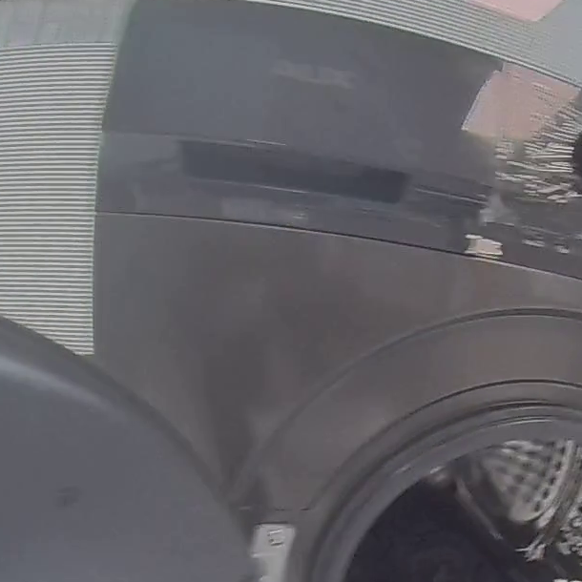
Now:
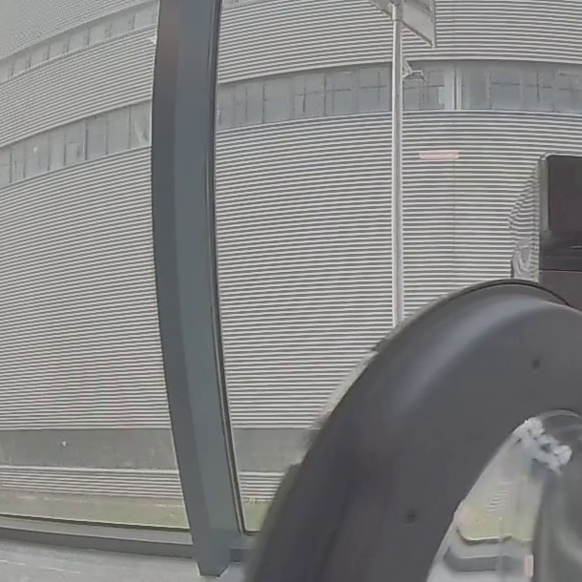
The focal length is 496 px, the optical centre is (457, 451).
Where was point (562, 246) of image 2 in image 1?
[139, 167]
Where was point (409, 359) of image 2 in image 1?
moved
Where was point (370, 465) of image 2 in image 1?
out of view
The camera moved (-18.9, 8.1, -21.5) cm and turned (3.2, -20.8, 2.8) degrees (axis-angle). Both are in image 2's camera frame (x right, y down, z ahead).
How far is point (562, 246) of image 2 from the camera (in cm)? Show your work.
In image 1: (139, 167)
Lens distortion: too large to triangulate
Depth by eye ≈ 47.2 cm
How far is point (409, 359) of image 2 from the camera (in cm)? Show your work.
In image 1: it moved, so can't triangulate
Depth by eye ≈ 22.1 cm
